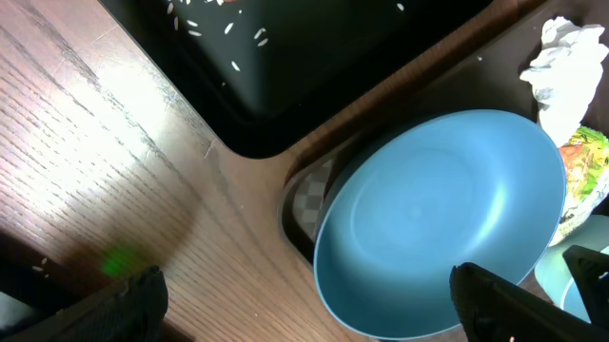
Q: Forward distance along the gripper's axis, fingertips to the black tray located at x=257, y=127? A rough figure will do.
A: 13 centimeters
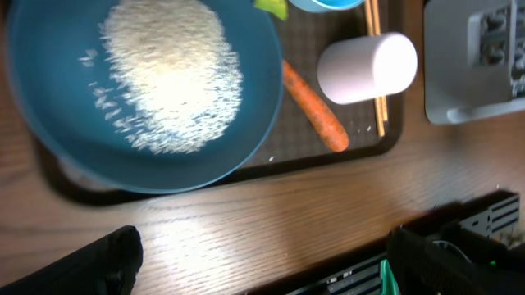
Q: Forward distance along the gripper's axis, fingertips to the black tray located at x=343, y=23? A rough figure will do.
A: 29 centimeters
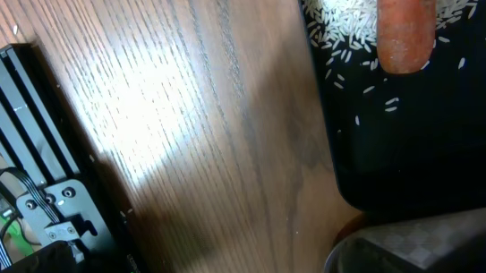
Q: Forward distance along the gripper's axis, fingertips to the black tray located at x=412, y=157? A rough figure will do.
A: 11 centimeters
